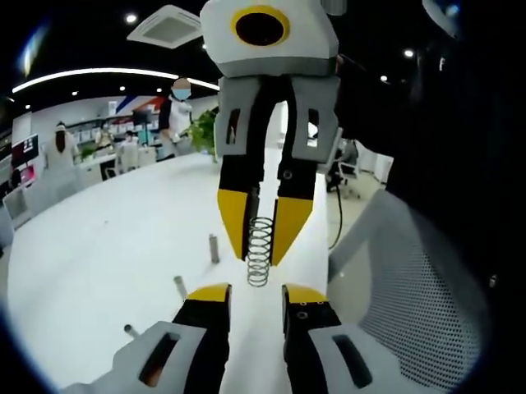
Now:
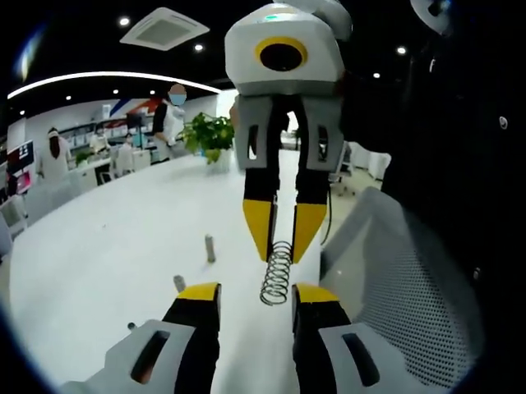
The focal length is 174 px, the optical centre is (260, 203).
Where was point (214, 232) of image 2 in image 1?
[219, 232]
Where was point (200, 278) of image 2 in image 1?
[203, 279]
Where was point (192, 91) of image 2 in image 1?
[200, 90]
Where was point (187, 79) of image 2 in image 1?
[195, 78]
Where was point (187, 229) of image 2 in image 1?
[191, 227]
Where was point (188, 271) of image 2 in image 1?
[190, 271]
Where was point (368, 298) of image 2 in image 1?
[378, 305]
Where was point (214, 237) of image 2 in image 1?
[219, 237]
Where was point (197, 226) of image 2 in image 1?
[200, 225]
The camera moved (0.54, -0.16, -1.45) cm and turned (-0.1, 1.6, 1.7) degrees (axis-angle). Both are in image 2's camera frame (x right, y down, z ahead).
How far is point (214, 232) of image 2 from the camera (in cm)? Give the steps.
Same point in image 1: (219, 232)
Lens distortion: small
Without the rotation = (219, 232) rotated by (0.1, -1.6, -1.7) degrees = (215, 233)
Disparity in x = 215 - 214 = 1 px, too small to triangulate
Depth by eye ≈ 39.5 cm
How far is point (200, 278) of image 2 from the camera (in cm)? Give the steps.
Same point in image 1: (203, 279)
Lens distortion: too large to triangulate
Depth by eye ≈ 26.3 cm
